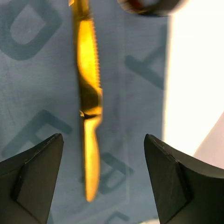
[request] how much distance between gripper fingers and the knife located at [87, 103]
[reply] roughly 0.031 m
